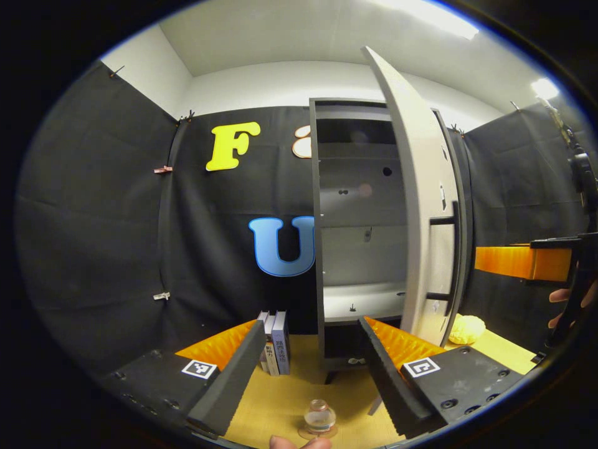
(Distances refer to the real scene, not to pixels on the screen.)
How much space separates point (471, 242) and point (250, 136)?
1417mm

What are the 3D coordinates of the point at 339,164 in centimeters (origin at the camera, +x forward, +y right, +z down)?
(71.7, 15.4, -25.8)

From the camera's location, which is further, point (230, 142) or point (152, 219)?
point (230, 142)

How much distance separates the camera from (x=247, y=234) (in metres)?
0.879

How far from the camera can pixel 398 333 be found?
0.106m

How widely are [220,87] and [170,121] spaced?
0.434 m

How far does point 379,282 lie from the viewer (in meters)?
0.683

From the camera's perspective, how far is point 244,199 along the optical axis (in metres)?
0.888

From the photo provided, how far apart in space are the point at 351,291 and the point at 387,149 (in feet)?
2.098

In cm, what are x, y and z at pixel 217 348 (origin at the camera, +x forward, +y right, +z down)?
(9.3, -5.2, 8.6)

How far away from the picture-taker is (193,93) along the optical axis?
94.3cm

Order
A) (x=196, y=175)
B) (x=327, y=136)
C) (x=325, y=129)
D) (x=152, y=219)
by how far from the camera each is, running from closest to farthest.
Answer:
(x=325, y=129)
(x=327, y=136)
(x=152, y=219)
(x=196, y=175)

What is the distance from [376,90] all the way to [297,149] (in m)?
0.742

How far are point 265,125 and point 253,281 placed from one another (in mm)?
890

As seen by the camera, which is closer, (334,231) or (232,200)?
(334,231)

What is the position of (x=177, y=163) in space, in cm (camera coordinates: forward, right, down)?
(89.2, -66.1, -37.7)

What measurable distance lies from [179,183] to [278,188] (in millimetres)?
532

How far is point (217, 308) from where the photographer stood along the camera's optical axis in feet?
2.861

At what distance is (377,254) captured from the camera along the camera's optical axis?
2.272 ft

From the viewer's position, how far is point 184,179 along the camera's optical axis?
884mm

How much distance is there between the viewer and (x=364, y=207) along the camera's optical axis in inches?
27.70

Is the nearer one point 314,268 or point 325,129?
point 325,129

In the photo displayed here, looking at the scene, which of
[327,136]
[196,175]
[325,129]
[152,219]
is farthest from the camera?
[196,175]
